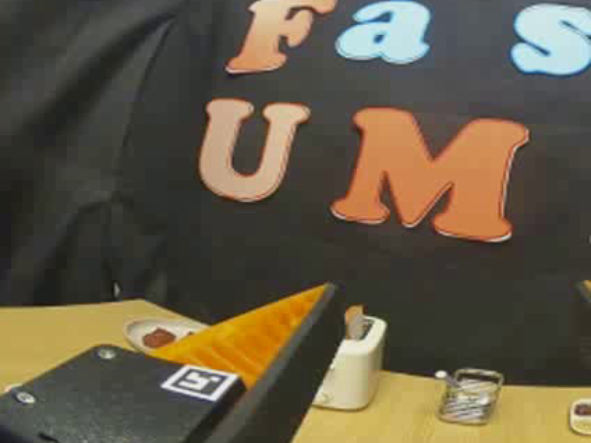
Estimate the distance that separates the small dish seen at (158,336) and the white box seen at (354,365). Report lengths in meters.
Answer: Approximately 0.485 m.
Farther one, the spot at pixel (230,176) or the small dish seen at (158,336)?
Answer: The more distant is the spot at pixel (230,176).
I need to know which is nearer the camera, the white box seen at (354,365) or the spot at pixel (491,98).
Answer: The white box seen at (354,365).
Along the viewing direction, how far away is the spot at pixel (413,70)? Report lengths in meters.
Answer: That's 0.929 m.
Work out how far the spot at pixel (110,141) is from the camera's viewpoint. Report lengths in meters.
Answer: The spot at pixel (110,141) sits about 1.153 m away.
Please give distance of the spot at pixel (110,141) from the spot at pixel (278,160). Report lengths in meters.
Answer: approx 0.478 m
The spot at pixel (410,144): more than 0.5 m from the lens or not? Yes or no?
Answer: yes
